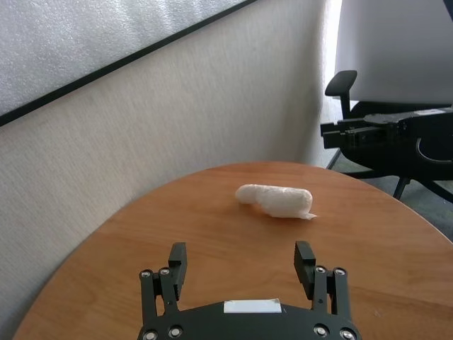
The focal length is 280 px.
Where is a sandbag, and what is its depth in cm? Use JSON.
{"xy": [276, 200], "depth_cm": 41.8}
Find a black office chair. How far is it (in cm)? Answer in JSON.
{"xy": [346, 86], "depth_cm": 110.2}
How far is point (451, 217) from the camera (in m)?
1.255
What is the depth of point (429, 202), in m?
1.346
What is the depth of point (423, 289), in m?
0.309
